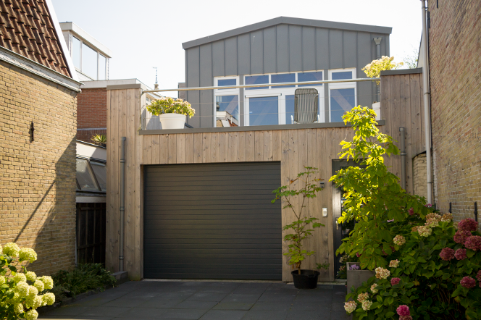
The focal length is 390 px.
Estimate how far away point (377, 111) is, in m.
8.297
